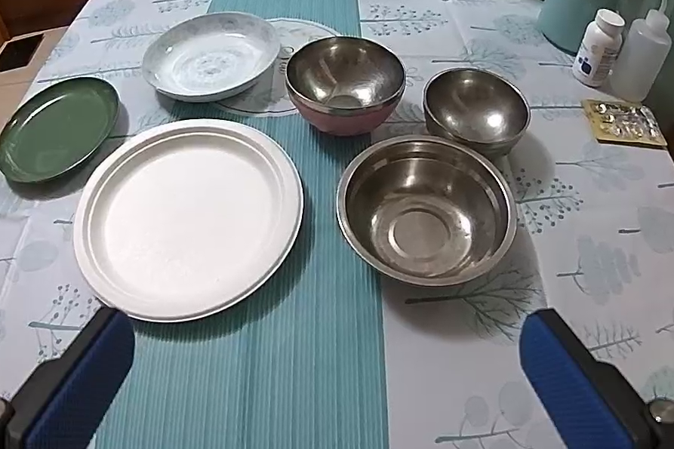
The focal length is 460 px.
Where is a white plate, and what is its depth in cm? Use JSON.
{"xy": [189, 217], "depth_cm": 42.1}
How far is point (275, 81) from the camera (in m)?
0.545
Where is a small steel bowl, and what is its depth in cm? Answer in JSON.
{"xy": [474, 109], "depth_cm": 46.1}
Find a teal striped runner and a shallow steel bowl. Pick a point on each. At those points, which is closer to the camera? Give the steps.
Teal striped runner: at (251, 408), depth ≈ 31.4 cm
Shallow steel bowl: at (344, 81), depth ≈ 48.6 cm
Compare the depths: 31.4 < 48.6
Closer to the camera: teal striped runner
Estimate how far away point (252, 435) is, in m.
0.301
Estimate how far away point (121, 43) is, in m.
0.616
